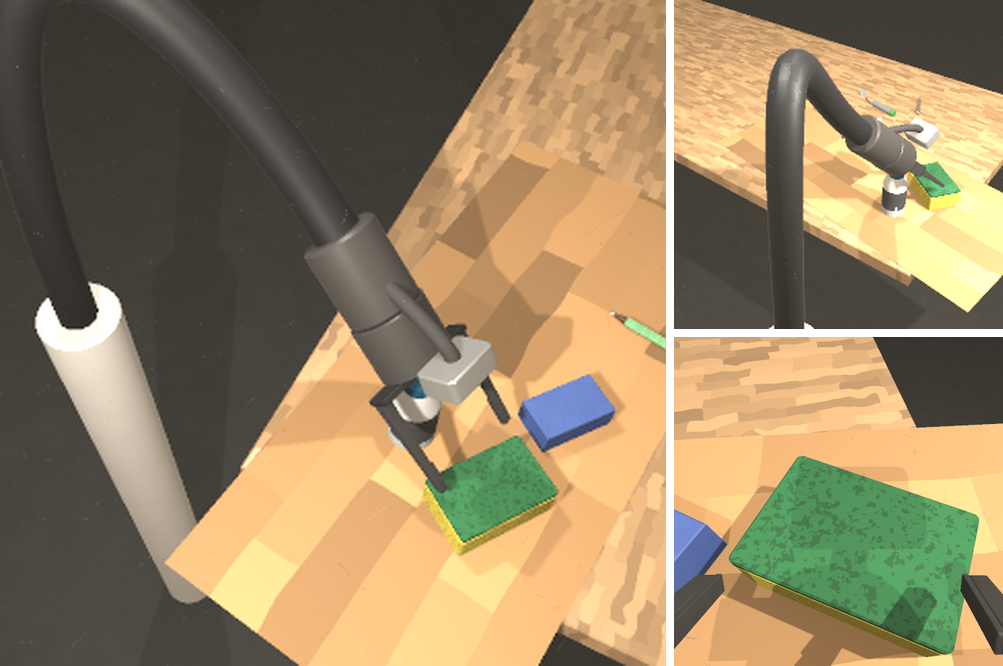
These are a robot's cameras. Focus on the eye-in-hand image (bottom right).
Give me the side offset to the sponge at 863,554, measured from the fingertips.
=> Right by 0.7 centimeters
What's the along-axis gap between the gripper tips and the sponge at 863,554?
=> 2.4 centimeters
